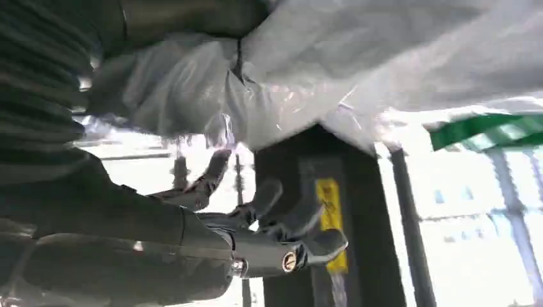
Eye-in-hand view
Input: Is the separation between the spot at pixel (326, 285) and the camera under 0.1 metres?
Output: no
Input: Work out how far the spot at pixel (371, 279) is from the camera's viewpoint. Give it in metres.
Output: The spot at pixel (371, 279) sits about 0.293 metres away.
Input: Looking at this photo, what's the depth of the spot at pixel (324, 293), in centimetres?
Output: Maybe 28.4 centimetres.
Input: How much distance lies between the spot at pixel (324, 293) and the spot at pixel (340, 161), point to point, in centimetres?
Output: Close to 14.0 centimetres.
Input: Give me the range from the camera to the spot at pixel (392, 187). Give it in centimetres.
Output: 31.7 centimetres.
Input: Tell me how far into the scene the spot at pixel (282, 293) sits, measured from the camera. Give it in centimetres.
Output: Approximately 27.8 centimetres.
